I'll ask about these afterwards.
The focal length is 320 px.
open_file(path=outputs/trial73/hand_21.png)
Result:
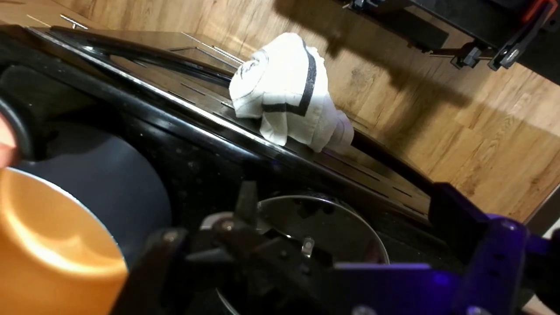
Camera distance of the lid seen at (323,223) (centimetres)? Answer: 40.0
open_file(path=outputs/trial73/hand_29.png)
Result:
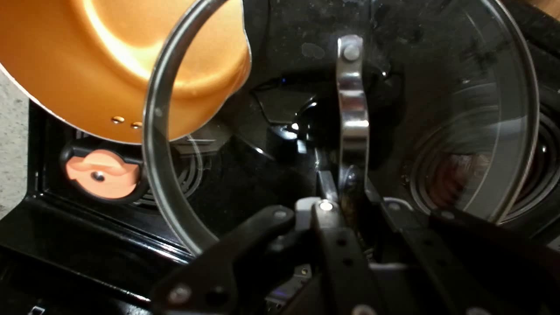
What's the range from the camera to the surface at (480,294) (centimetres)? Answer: 7.5
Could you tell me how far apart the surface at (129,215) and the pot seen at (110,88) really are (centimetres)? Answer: 26.6
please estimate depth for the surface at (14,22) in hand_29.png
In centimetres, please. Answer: 29.4
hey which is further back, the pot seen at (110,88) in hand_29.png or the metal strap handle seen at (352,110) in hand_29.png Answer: pot
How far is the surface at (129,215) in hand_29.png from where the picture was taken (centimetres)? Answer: 55.4
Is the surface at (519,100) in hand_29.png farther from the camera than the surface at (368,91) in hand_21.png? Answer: No.
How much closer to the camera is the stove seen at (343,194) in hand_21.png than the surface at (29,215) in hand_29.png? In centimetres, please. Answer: 11.1
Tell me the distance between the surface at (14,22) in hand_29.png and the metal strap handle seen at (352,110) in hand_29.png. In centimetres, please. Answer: 33.1
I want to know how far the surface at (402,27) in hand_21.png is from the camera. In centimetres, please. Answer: 109.0
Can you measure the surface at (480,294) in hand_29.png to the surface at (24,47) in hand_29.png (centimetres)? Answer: 39.0
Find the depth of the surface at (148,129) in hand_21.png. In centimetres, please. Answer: 37.7
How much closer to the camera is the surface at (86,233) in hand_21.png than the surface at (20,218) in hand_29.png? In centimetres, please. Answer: 10.3
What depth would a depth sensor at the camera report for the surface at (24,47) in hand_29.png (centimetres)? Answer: 30.1
